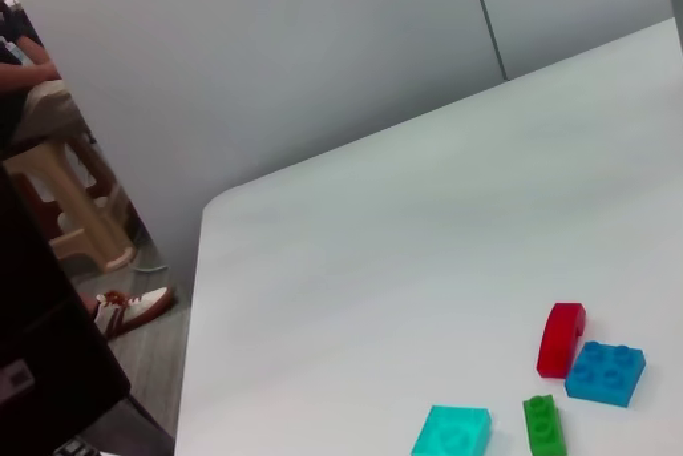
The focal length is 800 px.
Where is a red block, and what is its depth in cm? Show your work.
Location: (565, 323)
Opposite edges: (550, 376), (571, 303)
Size in the image = sqrt((571 - 550)^2 + (376 - 303)^2) = 76 px
True size ≈ 4.3 cm
Depth = focal length * true size / size in the image = 800 * 4.3 / 76 = 45.3 cm
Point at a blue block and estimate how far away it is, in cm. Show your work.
Location: (606, 370)
Opposite edges: (573, 366), (638, 379)
Size in the image = sqrt((638 - 573)^2 + (379 - 366)^2) = 66 px
True size ≈ 3.4 cm
Depth = focal length * true size / size in the image = 800 * 3.4 / 66 = 41.2 cm
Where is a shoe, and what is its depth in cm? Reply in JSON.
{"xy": [122, 313], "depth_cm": 184.1}
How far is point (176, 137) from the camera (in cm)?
76.7
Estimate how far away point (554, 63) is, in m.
0.840
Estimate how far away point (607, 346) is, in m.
0.423
